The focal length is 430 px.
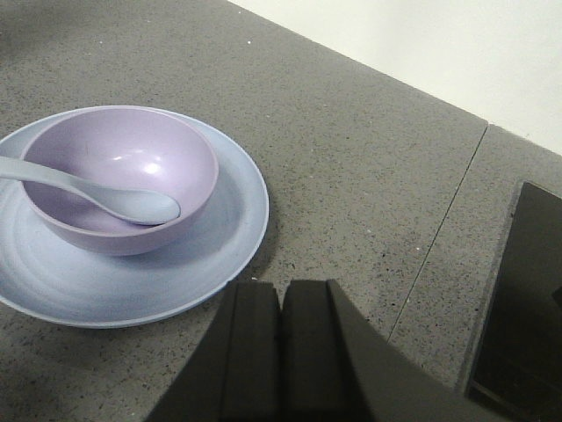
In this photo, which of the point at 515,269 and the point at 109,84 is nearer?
the point at 515,269

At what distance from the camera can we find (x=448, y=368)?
1.055ft

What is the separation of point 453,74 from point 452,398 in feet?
1.932

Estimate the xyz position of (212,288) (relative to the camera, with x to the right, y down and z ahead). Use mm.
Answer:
(-48, 62, 296)

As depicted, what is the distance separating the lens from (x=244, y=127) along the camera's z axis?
476mm

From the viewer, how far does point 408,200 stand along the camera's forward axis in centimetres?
44.5

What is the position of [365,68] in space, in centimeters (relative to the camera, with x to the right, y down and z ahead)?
(11.9, -18.8, 63.4)

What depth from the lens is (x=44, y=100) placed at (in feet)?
1.445

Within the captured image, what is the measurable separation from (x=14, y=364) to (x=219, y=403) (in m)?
0.258

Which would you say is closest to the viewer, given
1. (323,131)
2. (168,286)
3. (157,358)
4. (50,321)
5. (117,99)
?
(50,321)

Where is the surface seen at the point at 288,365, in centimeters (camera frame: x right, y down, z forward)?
(0.1, 3.1, 8.1)

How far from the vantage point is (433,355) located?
0.327 metres

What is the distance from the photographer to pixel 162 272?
31.9cm

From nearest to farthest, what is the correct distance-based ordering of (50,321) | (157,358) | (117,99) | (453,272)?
(50,321) → (157,358) → (453,272) → (117,99)

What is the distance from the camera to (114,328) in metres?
0.291

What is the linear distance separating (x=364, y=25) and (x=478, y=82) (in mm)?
170

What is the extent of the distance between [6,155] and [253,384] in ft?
1.172

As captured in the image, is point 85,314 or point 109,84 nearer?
point 85,314

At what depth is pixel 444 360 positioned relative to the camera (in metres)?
0.326

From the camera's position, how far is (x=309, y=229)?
388 millimetres

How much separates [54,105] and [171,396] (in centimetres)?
44.5

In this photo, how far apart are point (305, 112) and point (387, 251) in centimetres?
21.1

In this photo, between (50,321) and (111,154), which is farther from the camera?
(111,154)
